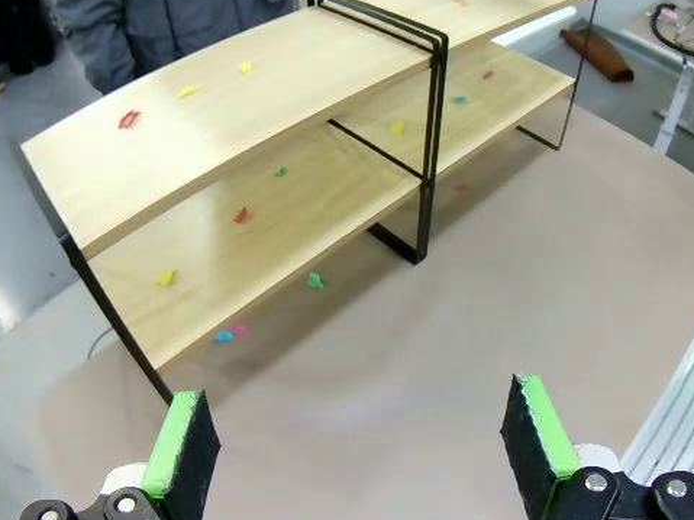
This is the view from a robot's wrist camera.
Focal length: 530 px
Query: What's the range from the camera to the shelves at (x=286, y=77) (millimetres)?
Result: 496 mm.
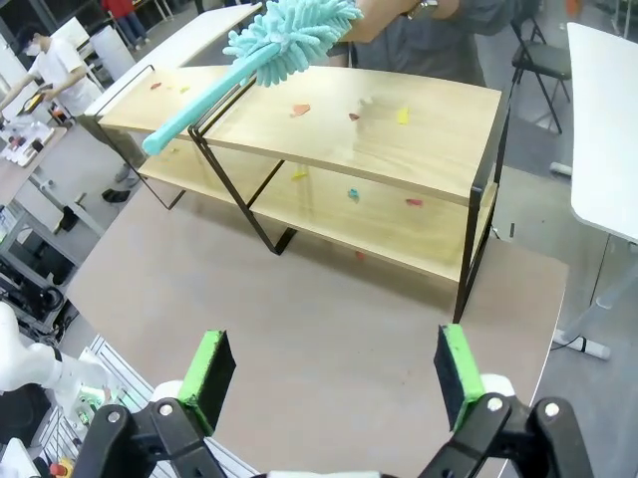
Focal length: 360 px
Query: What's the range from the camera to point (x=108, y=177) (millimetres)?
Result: 2773 mm.
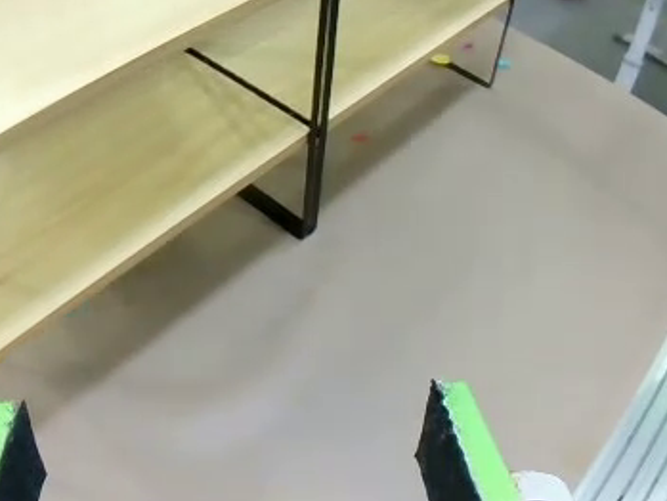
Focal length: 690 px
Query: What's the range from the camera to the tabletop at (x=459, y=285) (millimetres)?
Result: 769 mm.
